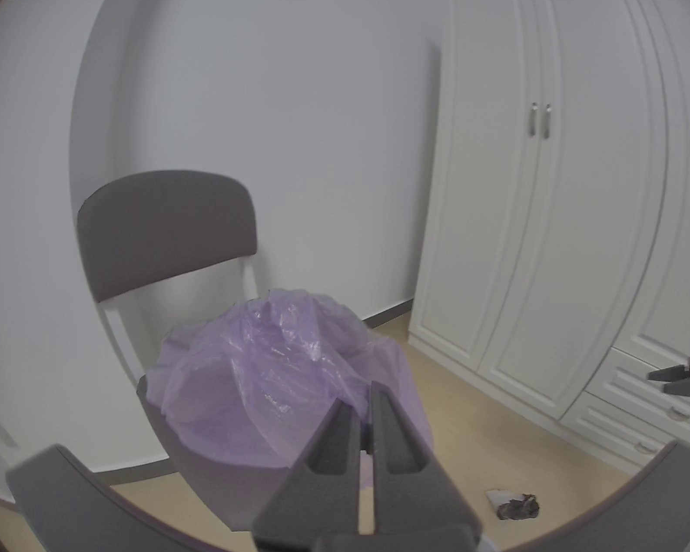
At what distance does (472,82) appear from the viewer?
55.9 cm

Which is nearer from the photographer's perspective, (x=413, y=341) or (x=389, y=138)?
(x=389, y=138)

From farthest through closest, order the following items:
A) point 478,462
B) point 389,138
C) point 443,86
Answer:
point 389,138 → point 443,86 → point 478,462

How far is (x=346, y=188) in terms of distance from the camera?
0.862 meters

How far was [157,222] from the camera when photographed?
0.347 metres

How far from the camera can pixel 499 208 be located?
632mm

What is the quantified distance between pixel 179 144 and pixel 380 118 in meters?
0.756

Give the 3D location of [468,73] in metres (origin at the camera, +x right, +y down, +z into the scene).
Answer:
(0.436, -0.739, 0.558)

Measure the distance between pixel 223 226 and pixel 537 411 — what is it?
1.202 metres

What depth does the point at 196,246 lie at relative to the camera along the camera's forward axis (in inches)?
16.89

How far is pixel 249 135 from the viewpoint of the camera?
1.926ft

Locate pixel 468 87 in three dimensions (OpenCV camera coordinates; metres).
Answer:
(0.435, -0.685, 0.580)

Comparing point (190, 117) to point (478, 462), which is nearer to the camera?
point (190, 117)

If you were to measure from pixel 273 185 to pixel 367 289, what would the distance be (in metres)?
0.675

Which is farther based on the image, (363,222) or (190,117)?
(363,222)

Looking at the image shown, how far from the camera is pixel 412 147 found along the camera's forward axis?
97.3cm

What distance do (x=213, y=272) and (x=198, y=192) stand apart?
1.091 feet

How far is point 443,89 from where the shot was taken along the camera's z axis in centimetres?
64.3

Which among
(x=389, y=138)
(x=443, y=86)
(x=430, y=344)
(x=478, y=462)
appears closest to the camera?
(x=478, y=462)

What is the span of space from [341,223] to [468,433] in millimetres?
960

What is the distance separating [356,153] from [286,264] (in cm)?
51.4

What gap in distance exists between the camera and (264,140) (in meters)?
0.619

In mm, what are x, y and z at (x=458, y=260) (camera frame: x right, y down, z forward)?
(439, -59, 808)
